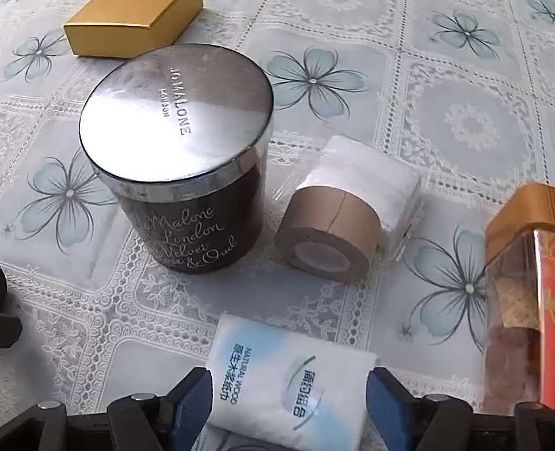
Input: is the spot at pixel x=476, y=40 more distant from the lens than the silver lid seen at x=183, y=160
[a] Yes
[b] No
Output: [a]
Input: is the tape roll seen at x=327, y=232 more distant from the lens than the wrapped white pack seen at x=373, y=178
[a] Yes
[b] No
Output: [b]
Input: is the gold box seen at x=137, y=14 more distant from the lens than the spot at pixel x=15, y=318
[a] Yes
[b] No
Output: [a]
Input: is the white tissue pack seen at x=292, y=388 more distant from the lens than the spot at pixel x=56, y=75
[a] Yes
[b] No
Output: [b]
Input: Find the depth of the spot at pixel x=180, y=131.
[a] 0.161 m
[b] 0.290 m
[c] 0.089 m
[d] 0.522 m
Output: [a]
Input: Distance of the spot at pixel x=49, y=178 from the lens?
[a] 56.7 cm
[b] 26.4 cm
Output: [b]
